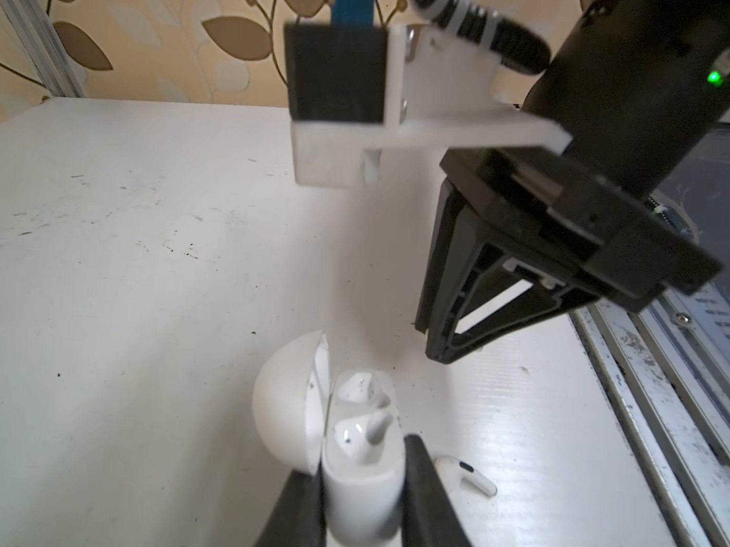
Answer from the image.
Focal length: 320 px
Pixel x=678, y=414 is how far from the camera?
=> The distance between the lens and pixel x=678, y=414 is 203 millimeters.
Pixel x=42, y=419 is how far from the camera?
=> The distance between the lens and pixel x=42, y=419 is 194 millimeters.
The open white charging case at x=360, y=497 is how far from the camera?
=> The distance between the lens and the open white charging case at x=360, y=497 is 72 millimeters.
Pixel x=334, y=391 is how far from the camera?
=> The distance between the lens and pixel x=334, y=391 is 92 millimeters.
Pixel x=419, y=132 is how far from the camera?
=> The distance between the lens and pixel x=419, y=132 is 101 millimeters.
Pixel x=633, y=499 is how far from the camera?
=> The distance between the lens and pixel x=633, y=499 is 174 millimeters.
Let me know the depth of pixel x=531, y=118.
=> Pixel x=531, y=118 has a depth from the camera of 103 millimeters.
